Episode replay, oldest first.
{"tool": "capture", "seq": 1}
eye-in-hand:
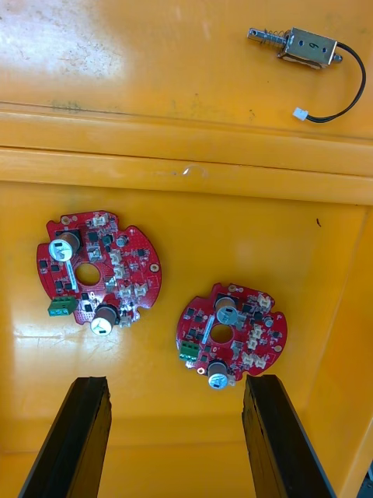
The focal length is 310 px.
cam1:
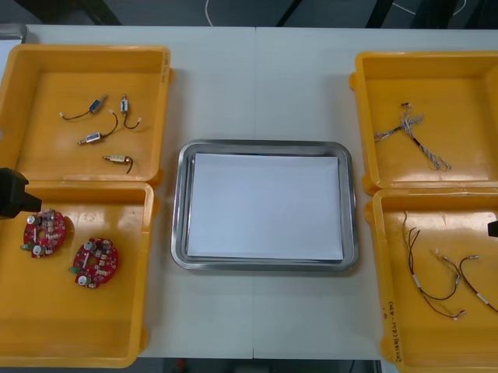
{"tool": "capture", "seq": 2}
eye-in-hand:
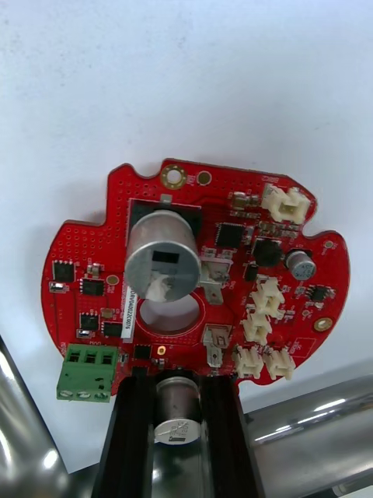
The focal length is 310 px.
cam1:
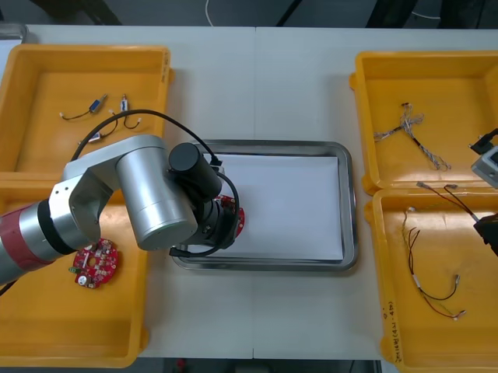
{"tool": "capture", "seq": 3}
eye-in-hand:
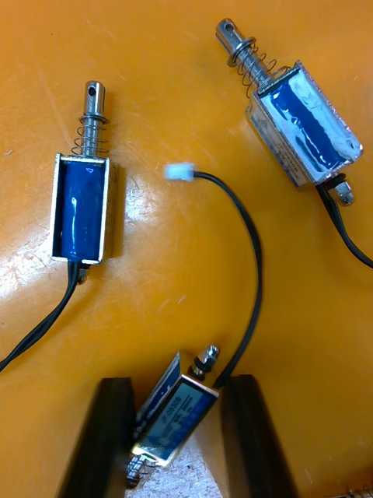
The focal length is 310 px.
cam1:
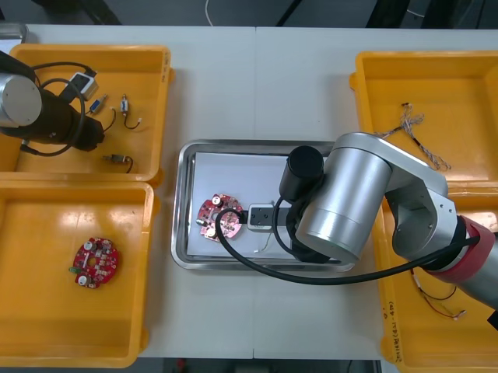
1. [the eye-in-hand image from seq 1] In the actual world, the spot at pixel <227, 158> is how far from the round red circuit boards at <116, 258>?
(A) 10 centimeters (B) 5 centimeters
(A)
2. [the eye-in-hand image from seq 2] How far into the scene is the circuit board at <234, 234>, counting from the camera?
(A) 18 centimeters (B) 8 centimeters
(B)
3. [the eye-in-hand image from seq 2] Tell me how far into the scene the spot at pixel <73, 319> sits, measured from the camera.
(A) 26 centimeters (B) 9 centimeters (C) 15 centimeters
(B)
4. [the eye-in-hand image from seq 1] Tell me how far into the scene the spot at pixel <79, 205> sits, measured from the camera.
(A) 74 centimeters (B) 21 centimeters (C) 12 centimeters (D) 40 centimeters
(B)
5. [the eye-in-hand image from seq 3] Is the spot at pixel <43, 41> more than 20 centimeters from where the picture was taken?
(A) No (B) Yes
(A)
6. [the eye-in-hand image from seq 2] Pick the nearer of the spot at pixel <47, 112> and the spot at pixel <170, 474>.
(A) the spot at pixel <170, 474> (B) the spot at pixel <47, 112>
(B)
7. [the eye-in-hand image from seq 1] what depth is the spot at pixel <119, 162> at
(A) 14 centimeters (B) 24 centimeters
(A)
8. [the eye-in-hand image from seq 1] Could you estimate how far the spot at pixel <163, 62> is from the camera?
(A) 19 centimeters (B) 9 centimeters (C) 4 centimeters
(A)
